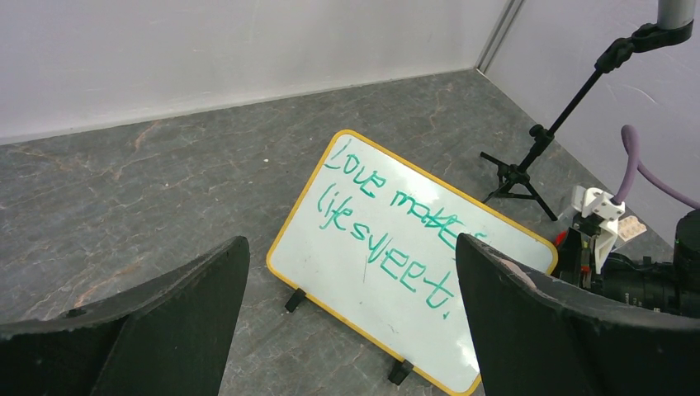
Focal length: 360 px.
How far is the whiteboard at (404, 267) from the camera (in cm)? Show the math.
Physical size ≈ 20.9 cm
Edge pixels: (365, 336), (452, 187)
Size in pixels = √((452 − 365)² + (336 − 187)²) = 173 px
Depth = focal length × physical size / size in pixels = 360 × 20.9 / 173 = 43.5 cm
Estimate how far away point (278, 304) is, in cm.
46.3
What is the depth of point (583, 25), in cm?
74.0
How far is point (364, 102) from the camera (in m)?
0.758
